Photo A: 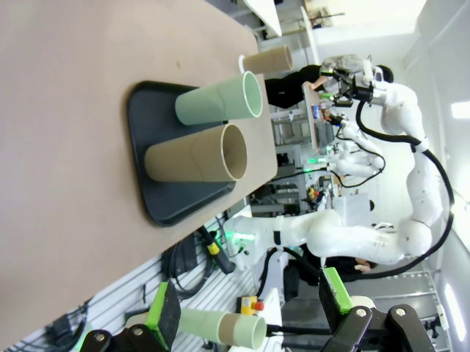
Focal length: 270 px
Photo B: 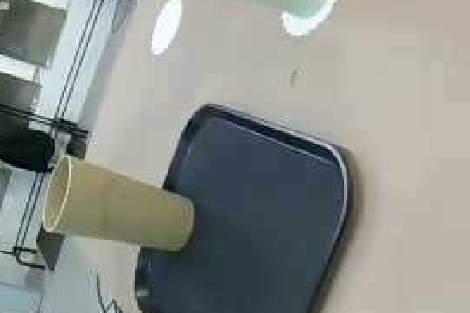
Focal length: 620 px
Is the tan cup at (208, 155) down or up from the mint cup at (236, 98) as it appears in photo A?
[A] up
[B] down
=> [B] down
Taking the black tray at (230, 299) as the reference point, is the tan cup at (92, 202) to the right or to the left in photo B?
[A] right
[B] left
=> [B] left
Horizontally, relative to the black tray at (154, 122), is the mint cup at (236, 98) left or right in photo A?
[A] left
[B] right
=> [B] right
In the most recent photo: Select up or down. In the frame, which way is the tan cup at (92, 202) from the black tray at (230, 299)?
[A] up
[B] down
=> [A] up
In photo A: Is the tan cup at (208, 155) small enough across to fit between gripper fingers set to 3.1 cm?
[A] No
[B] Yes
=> [A] No
